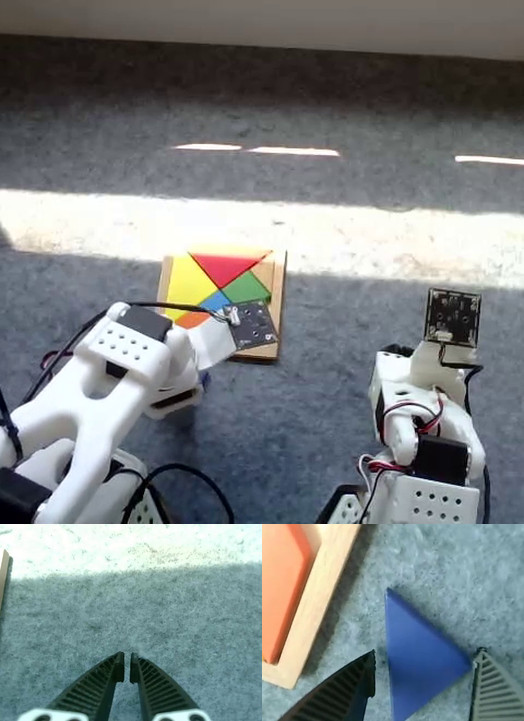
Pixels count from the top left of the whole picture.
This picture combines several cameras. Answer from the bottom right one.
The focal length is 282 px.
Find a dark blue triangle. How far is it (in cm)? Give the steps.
Position in the image: (419, 657)
Edges: (387, 657), (465, 651)
Size in pixels = √((465 - 387)² + (657 - 651)²) = 78 px
True size ≈ 3.3 cm
Distance = focal length · true size / size in pixels = 282 · 3.3 / 78 = 11.9 cm
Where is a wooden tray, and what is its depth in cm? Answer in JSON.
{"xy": [336, 565], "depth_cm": 10.2}
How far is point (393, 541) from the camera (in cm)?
10.5
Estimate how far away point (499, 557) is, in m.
0.105
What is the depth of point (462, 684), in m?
0.129
